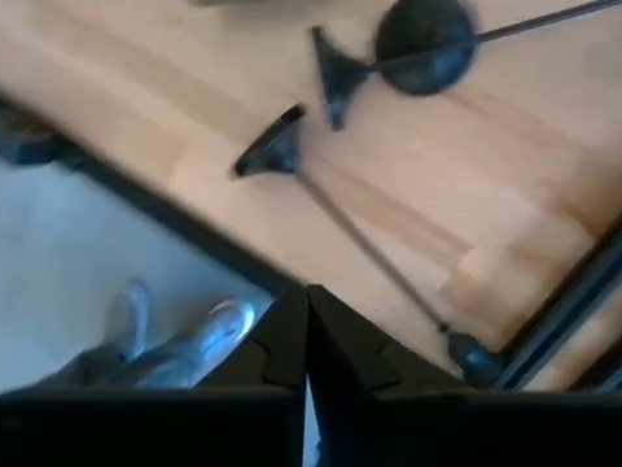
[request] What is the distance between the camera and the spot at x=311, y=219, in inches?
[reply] 13.4 in.
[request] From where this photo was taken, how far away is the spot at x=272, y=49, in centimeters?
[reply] 31.6 cm.
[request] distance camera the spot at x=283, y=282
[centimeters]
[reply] 35.6 cm.
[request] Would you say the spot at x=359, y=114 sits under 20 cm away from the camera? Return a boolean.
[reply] False
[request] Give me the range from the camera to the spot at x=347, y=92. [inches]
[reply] 11.0 in.
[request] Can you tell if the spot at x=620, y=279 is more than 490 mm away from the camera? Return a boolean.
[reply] False
